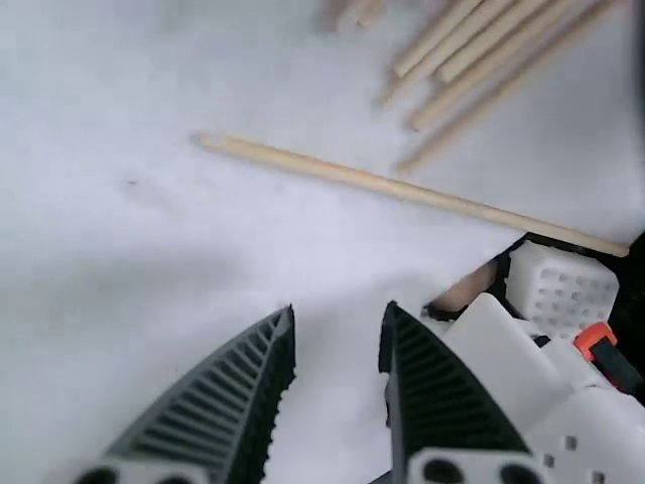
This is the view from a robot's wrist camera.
### Camera distance of the single stray chopstick at <403, 188>?
A. 163 mm B. 308 mm
A

### Is the distance from the camera to the point at <311, 47> smaller than the distance from the camera to the point at <499, 233>?
A. No B. Yes
B

### Distance of the point at <205, 349> from the lens?
A. 181 mm B. 114 mm C. 451 mm D. 285 mm
A

